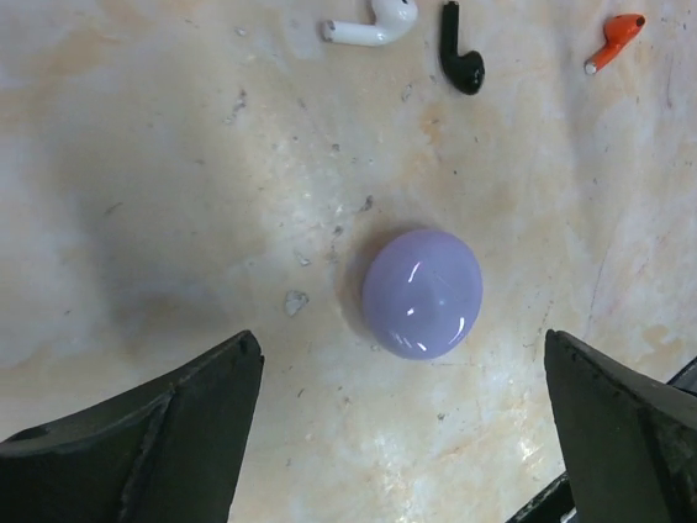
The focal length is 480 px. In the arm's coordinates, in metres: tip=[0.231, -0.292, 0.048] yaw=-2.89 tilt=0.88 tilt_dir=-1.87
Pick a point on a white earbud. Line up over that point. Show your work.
White earbud: at (390, 25)
Where the gripper would land: (366, 326)
Gap right in the image ≈ 0.009 m
Gap up in the image ≈ 0.101 m
Image right, in the arm's axes = (cos(yaw), sin(yaw)) = (cos(-2.89), sin(-2.89)) = (-0.969, -0.249)
Image up, in the arm's axes = (-sin(yaw), cos(yaw)) = (0.249, -0.969)
Move = gap right × image right + gap up × image up = 0.009 × (-0.969, -0.249) + 0.101 × (0.249, -0.969) = (0.016, -0.100) m
Goal = tip + move = (0.231, -0.292) + (0.016, -0.100) = (0.247, -0.392) m
Length of the move = √(0.016² + (-0.100)²) = 0.101 m
Lined up to begin with (within 0.02 m)? 0.101 ≥ 0.02, so no
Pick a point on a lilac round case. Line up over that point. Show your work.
Lilac round case: at (422, 292)
Where the gripper would land: (366, 326)
Gap right in the image ≈ 0.018 m
Gap up in the image ≈ 0.012 m
Image right, in the arm's axes = (cos(yaw), sin(yaw)) = (cos(-2.89), sin(-2.89)) = (-0.969, -0.249)
Image up, in the arm's axes = (-sin(yaw), cos(yaw)) = (0.249, -0.969)
Move = gap right × image right + gap up × image up = 0.018 × (-0.969, -0.249) + 0.012 × (0.249, -0.969) = (-0.014, -0.016) m
Goal = tip + move = (0.231, -0.292) + (-0.014, -0.016) = (0.217, -0.308) m
Length of the move = √((-0.014)² + (-0.016)²) = 0.021 m
Lined up to begin with (within 0.02 m)? 0.021 ≥ 0.02, so no
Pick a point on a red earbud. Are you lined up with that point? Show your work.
Red earbud: at (616, 41)
Where the gripper would land: (366, 326)
Gap right in the image ≈ 0.132 m
Gap up in the image ≈ 0.117 m
Image right, in the arm's axes = (cos(yaw), sin(yaw)) = (cos(-2.89), sin(-2.89)) = (-0.969, -0.249)
Image up, in the arm's axes = (-sin(yaw), cos(yaw)) = (0.249, -0.969)
Move = gap right × image right + gap up × image up = 0.132 × (-0.969, -0.249) + 0.117 × (0.249, -0.969) = (-0.099, -0.146) m
Goal = tip + move = (0.231, -0.292) + (-0.099, -0.146) = (0.132, -0.438) m
Length of the move = √((-0.099)² + (-0.146)²) = 0.176 m
Lined up (within 0.02 m)? 0.176 ≥ 0.02, so no
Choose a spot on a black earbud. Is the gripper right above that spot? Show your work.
Black earbud: at (463, 53)
Where the gripper would land: (366, 326)
Gap right in the image ≈ 0.047 m
Gap up in the image ≈ 0.099 m
Image right, in the arm's axes = (cos(yaw), sin(yaw)) = (cos(-2.89), sin(-2.89)) = (-0.969, -0.249)
Image up, in the arm's axes = (-sin(yaw), cos(yaw)) = (0.249, -0.969)
Move = gap right × image right + gap up × image up = 0.047 × (-0.969, -0.249) + 0.099 × (0.249, -0.969) = (-0.021, -0.108) m
Goal = tip + move = (0.231, -0.292) + (-0.021, -0.108) = (0.210, -0.400) m
Length of the move = √((-0.021)² + (-0.108)²) = 0.110 m
Lined up (within 0.02 m)? 0.110 ≥ 0.02, so no
